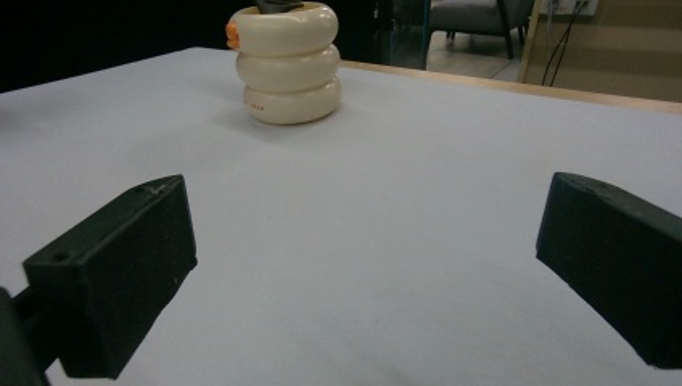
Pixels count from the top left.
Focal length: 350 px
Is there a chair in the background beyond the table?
Yes, part of a grey chair is visible in the background beyond the table.
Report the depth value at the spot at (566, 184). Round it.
3 inches
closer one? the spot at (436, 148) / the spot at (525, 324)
The spot at (525, 324)
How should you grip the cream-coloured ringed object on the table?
Close your jaws gently around its sides and keep it upright, since it may be breakable and has something in its top.
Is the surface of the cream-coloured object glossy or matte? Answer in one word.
Glossy
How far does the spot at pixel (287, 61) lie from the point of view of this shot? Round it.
12 inches
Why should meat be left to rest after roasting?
Resting lets the juices settle back through the meat, so it stays moist when it's carved.
